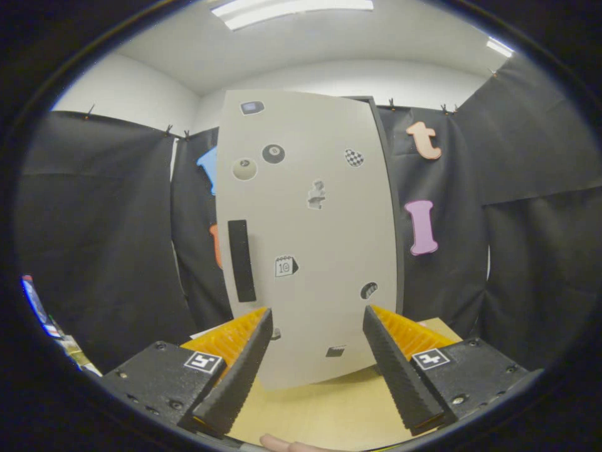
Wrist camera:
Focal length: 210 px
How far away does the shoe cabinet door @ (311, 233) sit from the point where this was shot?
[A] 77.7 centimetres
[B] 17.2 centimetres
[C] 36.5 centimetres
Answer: [C] 36.5 centimetres
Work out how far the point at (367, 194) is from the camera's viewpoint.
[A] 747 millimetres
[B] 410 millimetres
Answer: [B] 410 millimetres
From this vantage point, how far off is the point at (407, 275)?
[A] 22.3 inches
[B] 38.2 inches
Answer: [B] 38.2 inches
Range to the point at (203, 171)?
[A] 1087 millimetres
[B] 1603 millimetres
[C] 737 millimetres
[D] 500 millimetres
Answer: [A] 1087 millimetres
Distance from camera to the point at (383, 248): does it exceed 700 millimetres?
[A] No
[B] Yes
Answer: [A] No
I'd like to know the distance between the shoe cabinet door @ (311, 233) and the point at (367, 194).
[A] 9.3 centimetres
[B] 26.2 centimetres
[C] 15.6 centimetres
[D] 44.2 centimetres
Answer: [C] 15.6 centimetres
